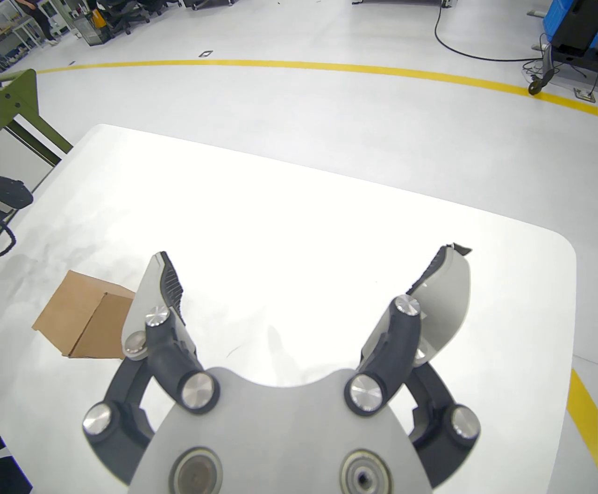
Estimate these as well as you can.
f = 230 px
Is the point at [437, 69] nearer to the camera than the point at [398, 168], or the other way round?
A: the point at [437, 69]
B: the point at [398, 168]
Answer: B
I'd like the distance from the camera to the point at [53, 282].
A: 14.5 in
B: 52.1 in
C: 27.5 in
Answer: A
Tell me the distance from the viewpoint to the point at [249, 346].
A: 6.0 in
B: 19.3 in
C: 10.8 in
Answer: C
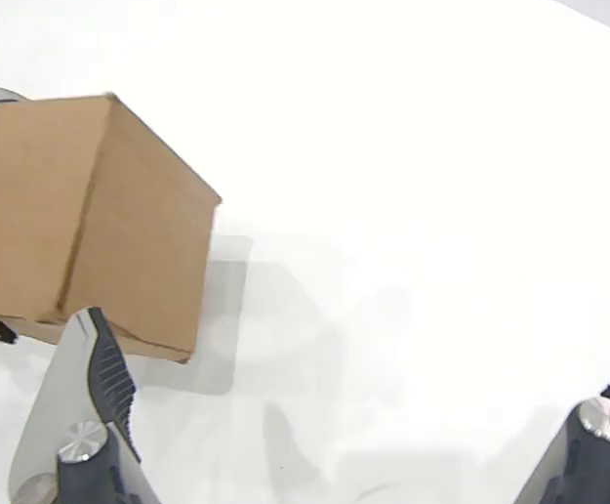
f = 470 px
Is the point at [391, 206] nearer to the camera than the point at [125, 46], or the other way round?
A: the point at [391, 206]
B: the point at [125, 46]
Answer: A
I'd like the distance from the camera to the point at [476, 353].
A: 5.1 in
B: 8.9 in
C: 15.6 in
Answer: B
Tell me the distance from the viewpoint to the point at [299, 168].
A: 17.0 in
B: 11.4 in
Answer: B
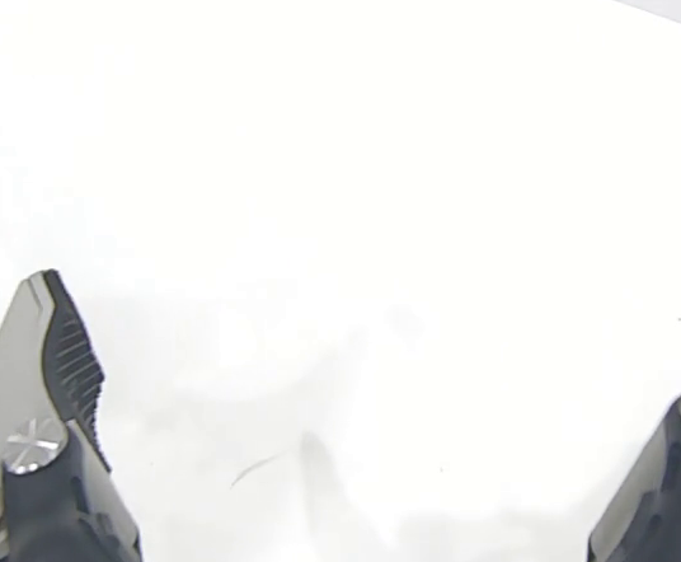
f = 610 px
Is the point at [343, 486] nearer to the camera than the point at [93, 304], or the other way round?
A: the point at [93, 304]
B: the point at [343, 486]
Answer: B
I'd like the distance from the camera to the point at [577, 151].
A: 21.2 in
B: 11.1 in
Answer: B
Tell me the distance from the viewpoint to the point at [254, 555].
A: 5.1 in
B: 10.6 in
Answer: B
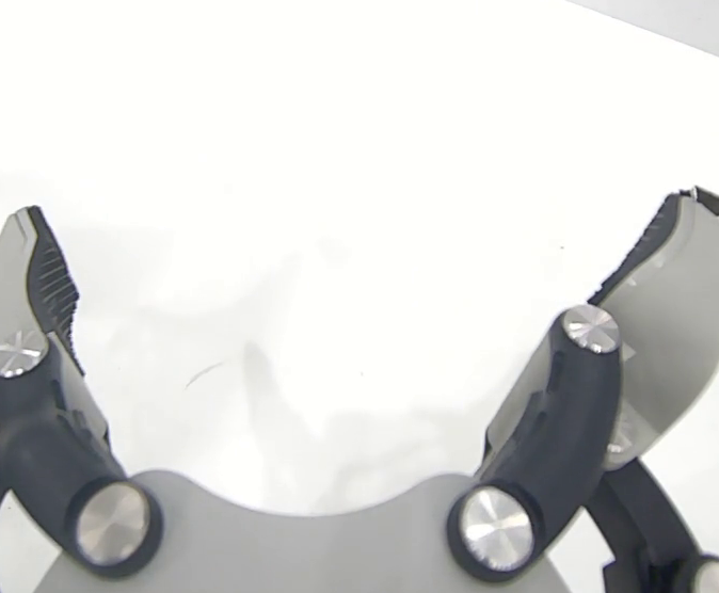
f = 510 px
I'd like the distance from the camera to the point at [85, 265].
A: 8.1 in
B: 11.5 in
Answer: B
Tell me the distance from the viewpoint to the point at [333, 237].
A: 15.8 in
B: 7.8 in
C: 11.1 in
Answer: C
